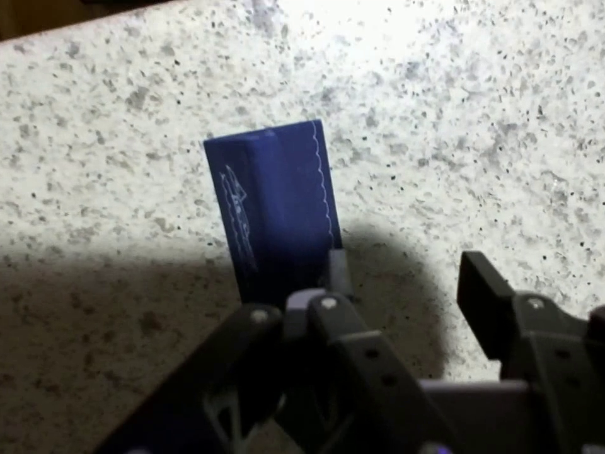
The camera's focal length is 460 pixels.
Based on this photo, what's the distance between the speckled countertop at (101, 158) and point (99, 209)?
1.1 in
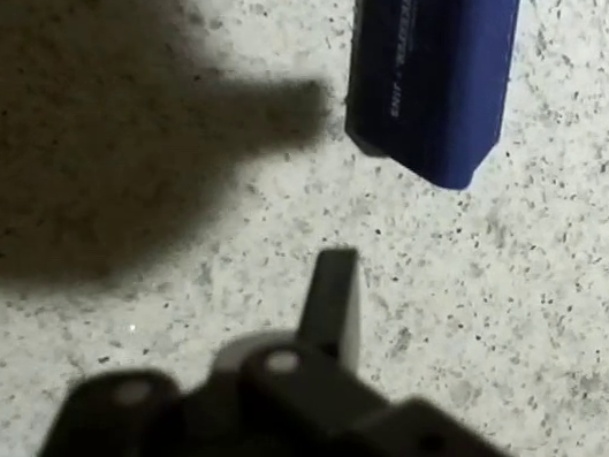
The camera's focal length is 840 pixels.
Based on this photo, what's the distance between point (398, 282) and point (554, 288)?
3.1 in
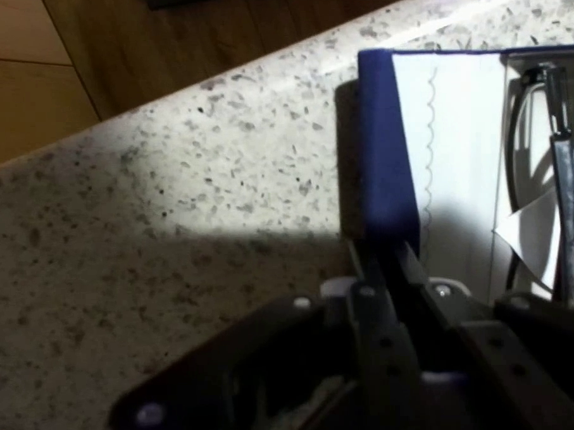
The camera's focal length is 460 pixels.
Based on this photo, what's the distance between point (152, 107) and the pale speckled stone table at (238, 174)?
1.8 in
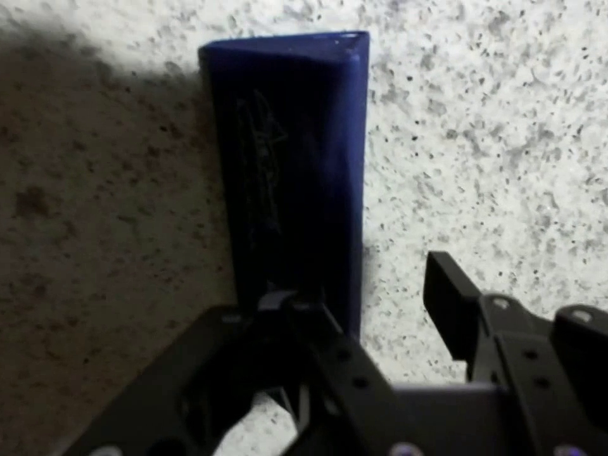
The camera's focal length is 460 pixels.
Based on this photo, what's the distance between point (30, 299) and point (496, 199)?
9.3 in
